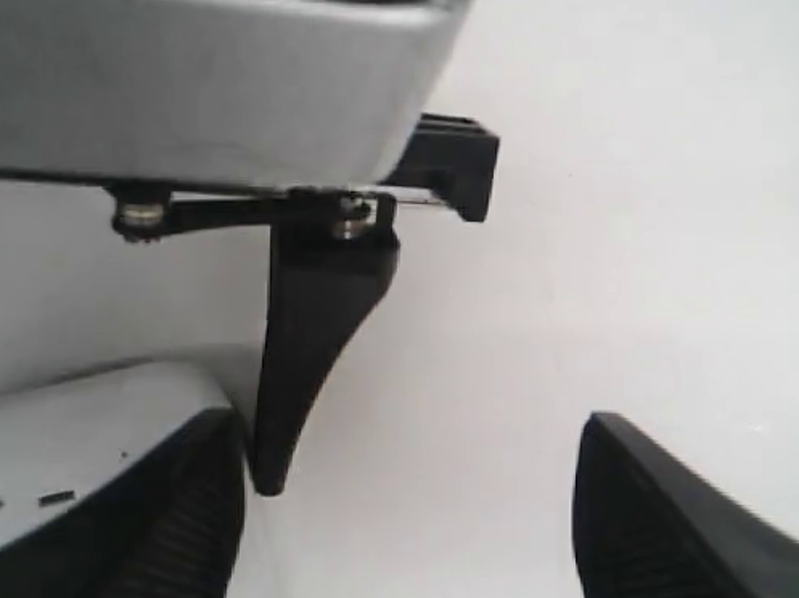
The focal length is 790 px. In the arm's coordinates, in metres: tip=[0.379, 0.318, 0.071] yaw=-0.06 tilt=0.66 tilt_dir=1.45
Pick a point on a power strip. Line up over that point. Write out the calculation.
Power strip: pixel (34, 483)
Where the gripper would land: (381, 516)
Gap right in the image: about -0.076 m
Gap up in the image: about 0.005 m
Image right, in the arm's axes = (cos(yaw), sin(yaw)) = (cos(-0.06), sin(-0.06)) = (0.998, -0.060)
Image up, in the arm's axes = (-sin(yaw), cos(yaw)) = (0.060, 0.998)
Move = gap right * image right + gap up * image up = -0.076 * (0.998, -0.060) + 0.005 * (0.060, 0.998) = (-0.076, 0.010) m
Target = tip + move = (0.379, 0.318) + (-0.076, 0.010) = (0.303, 0.328) m
Length of the move = sqrt((-0.076)^2 + 0.010^2) = 0.077 m
Lined up before moving (within 0.02 m)? 0.077 >= 0.02, so no
